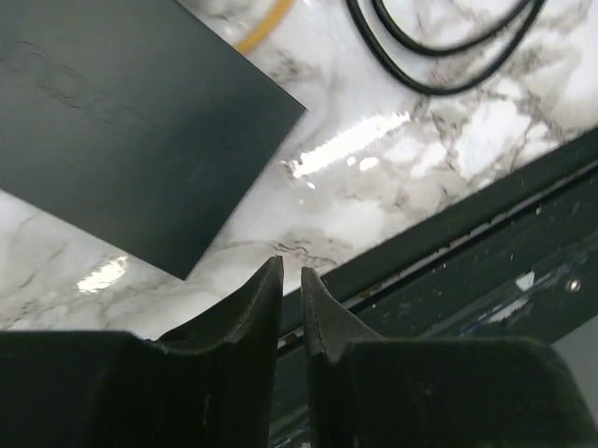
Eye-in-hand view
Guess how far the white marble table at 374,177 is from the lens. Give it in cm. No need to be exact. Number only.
21
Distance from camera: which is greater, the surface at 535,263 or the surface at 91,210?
surface at 535,263
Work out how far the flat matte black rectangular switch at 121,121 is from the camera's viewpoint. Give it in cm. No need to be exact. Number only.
14
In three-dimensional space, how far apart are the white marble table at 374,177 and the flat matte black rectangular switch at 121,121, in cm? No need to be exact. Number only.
13
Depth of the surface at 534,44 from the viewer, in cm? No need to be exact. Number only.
22
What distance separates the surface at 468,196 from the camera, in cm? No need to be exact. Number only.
24
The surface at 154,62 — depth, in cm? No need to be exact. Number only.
14
